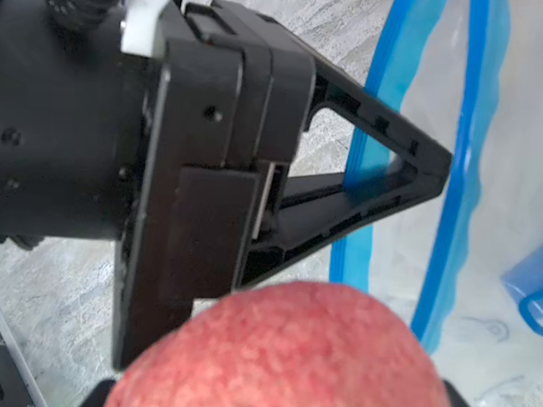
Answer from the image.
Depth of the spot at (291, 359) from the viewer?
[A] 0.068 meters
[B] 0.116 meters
[A] 0.068 meters
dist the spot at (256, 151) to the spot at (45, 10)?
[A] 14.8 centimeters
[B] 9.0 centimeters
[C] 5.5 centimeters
[C] 5.5 centimeters
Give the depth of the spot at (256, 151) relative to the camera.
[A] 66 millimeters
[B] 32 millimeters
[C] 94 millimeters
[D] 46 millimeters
[C] 94 millimeters
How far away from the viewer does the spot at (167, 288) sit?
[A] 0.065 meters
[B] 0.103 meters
[B] 0.103 meters
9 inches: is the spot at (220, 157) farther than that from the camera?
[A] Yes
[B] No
[B] No
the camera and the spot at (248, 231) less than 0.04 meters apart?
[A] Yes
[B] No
[B] No
